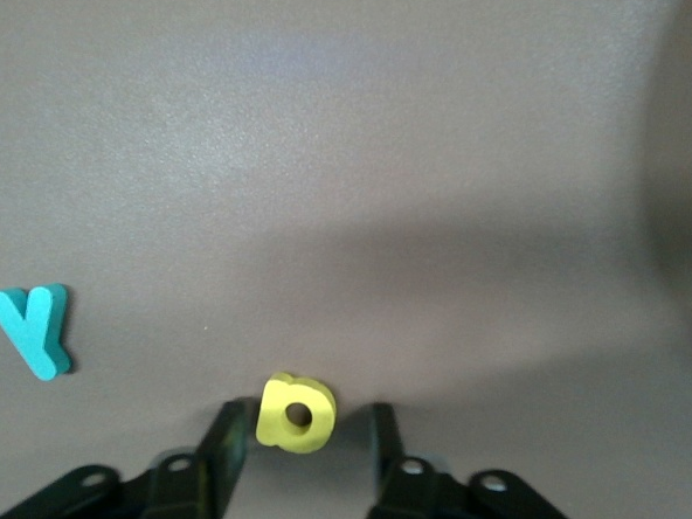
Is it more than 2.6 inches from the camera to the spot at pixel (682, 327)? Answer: Yes.
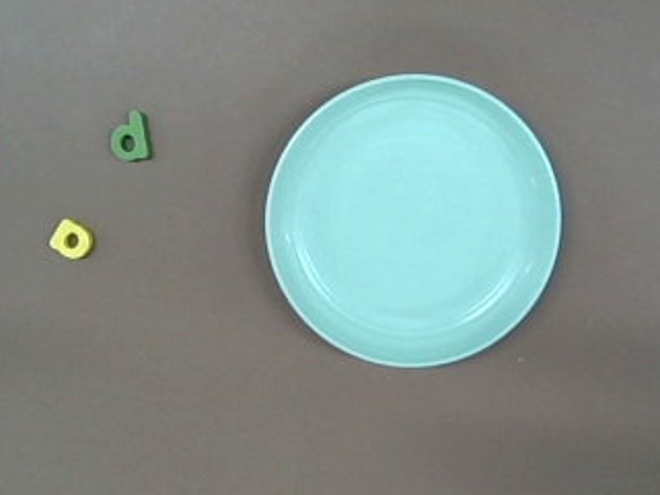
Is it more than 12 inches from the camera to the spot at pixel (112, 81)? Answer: Yes.
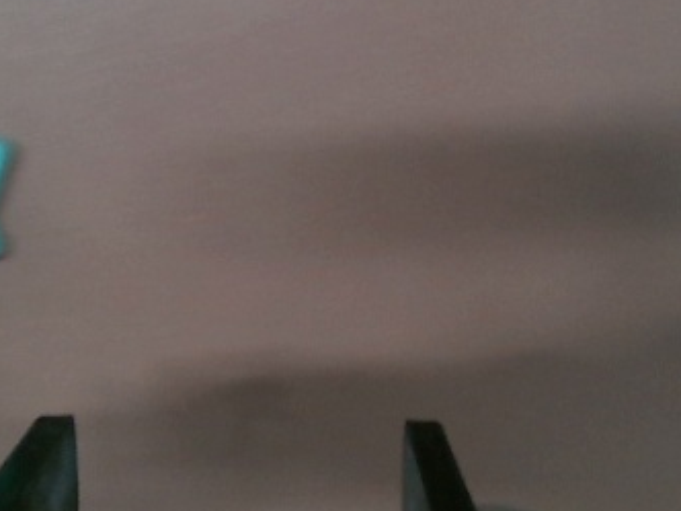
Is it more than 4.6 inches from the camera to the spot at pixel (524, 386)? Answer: Yes.
